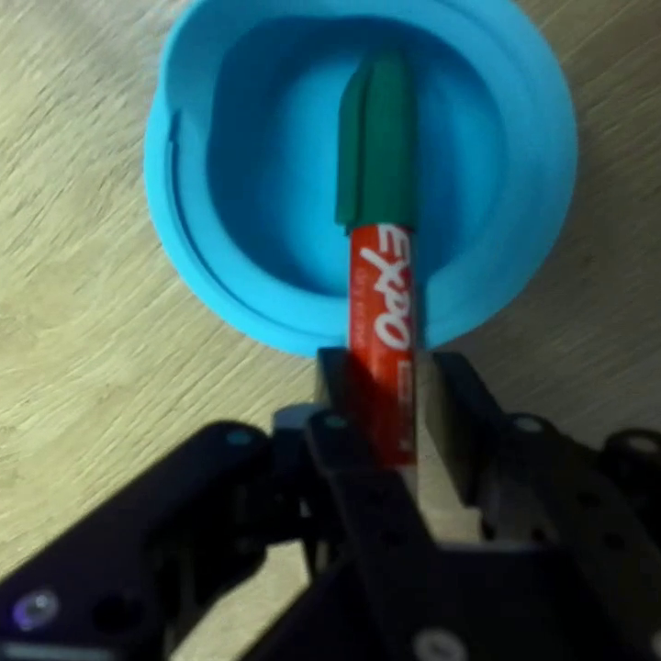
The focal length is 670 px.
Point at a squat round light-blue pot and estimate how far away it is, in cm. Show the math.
Location: (261, 58)
Edge pixels: (145, 177), (574, 177)
Apparent size = 574 - 145 = 429 px
True size ≈ 10.8 cm
Distance from the camera = focal length × true size / apparent size = 670 × 10.8 / 429 = 16.9 cm
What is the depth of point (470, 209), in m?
0.18
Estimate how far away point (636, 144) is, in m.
0.21
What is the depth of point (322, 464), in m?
0.11
